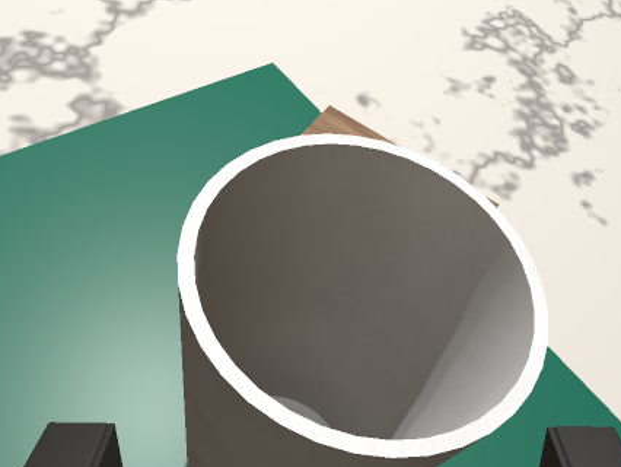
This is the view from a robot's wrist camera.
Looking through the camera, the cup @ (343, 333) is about 20.4 centimeters away.
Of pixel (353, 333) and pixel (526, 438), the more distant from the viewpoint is pixel (526, 438).
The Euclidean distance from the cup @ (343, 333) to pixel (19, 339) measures 10.5 centimeters.
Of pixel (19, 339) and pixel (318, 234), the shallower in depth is pixel (318, 234).
